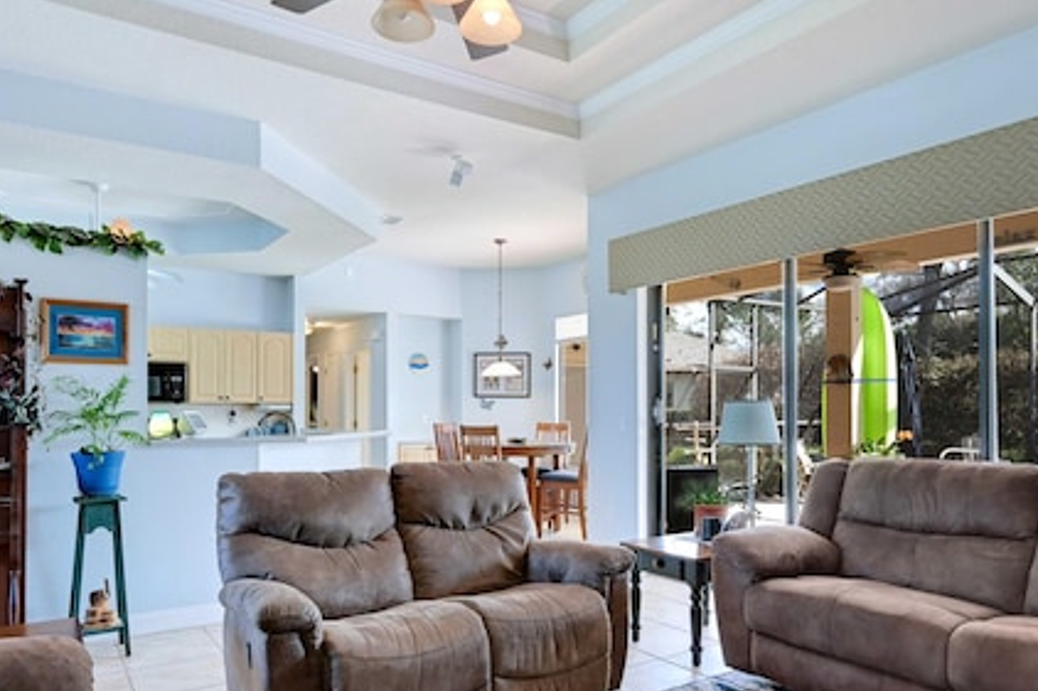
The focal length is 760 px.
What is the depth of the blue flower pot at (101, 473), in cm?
366.0
